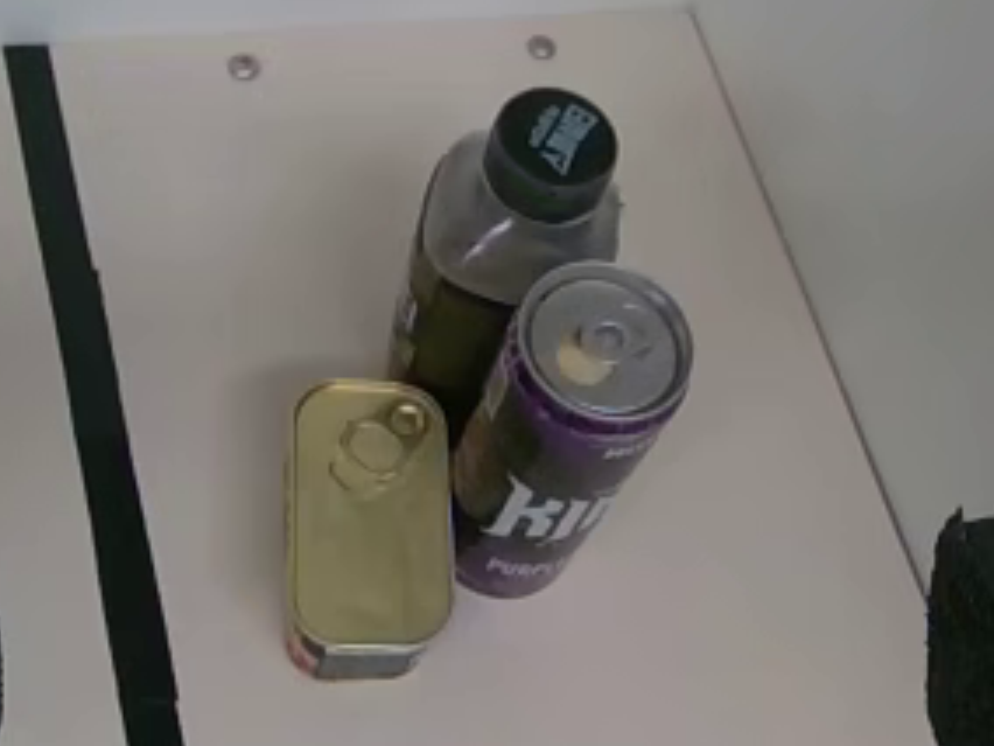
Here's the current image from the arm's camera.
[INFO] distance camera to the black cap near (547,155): 417 mm.
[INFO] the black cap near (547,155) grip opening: 38 mm.
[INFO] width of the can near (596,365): 51 mm.
